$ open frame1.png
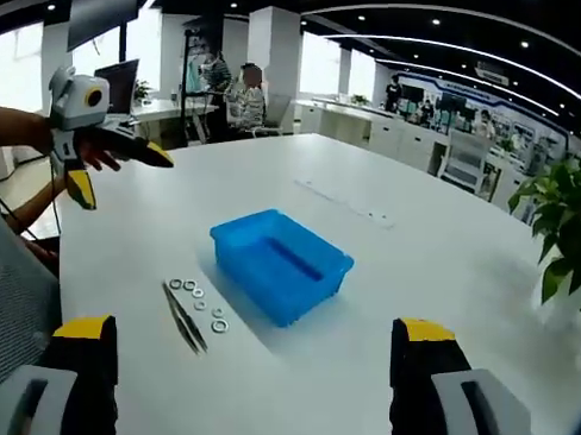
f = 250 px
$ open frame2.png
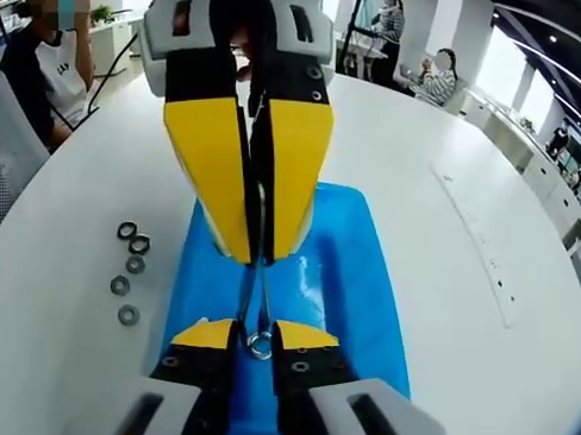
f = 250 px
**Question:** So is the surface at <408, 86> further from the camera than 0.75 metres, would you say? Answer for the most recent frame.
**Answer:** Yes.

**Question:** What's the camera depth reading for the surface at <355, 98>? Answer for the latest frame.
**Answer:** 0.53 metres.

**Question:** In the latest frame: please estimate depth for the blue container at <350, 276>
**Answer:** 0.18 metres.

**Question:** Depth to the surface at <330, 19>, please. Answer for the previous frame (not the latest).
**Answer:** 3.82 metres.

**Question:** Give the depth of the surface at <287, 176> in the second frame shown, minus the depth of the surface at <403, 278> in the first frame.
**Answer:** -0.30 metres.

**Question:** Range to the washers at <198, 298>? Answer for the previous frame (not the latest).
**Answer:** 0.29 metres.

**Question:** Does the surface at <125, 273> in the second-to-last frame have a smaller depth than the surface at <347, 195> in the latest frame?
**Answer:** No.

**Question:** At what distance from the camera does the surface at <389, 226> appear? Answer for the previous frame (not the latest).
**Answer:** 0.52 metres.

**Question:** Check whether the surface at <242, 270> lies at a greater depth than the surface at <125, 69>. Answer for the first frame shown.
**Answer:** No.

